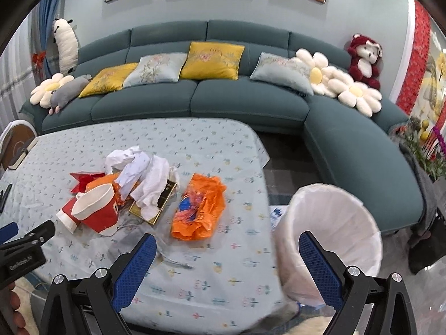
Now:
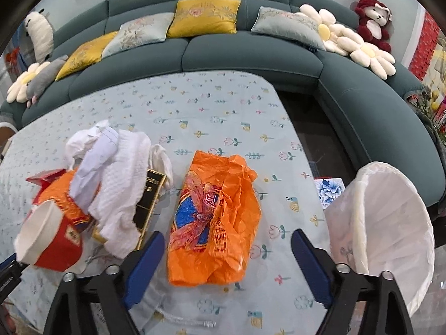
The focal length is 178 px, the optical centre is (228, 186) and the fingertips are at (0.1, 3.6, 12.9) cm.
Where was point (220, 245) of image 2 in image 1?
[200, 217]
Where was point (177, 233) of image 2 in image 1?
[178, 214]
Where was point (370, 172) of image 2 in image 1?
[309, 190]
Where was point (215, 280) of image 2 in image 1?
[196, 235]
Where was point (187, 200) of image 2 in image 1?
[186, 199]
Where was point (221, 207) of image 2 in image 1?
[204, 202]
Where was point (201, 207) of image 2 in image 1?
[194, 203]
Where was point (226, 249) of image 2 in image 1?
[203, 219]
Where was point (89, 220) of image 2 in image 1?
[124, 204]
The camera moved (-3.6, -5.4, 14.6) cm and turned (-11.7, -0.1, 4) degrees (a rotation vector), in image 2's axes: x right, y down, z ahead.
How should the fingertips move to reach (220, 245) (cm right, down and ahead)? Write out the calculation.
Match in image 1: (200, 217)
Lens distortion: small
With the camera's turn undone = (200, 217) rotated by (11.7, 0.1, -4) degrees = (202, 182)
Shift in y = 182 - 245 = -63 px
Pixels from centre = 182 - 186 = -4 px
Depth = (focal length * move down - pixels from centre * move ahead) / shift = (178 * (-5.4) - (-4) * 14.6) / (-63) = (-961.2 - (-58.4)) / (-63) = -902.8 / (-63) = 14.3 cm
Right of the camera ~ -0.7 cm
Down from the camera ~ 5.0 cm
Offset = (right, down, depth) - fingertips = (-0.7, 5.0, 14.3) - (0.1, 3.6, 12.9) = (-0.8, 1.4, 1.4) cm
Between the fingers? maybe
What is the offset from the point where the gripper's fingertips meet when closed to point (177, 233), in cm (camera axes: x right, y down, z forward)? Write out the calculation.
Match in image 1: (178, 214)
Lens distortion: small
With the camera's turn undone = (178, 214) rotated by (11.7, 0.1, -4) degrees = (180, 181)
Shift in y = 181 - 233 = -52 px
Pixels from centre = 181 - 186 = -5 px
Depth = (focal length * move down - pixels from centre * move ahead) / shift = (178 * (-5.4) - (-5) * 14.6) / (-52) = (-961.2 - (-73)) / (-52) = -888.2 / (-52) = 17.1 cm
Right of the camera ~ -5.2 cm
Down from the camera ~ 4.9 cm
Offset = (right, down, depth) - fingertips = (-5.2, 4.9, 17.1) - (0.1, 3.6, 12.9) = (-5.3, 1.3, 4.2) cm
Between the fingers? no
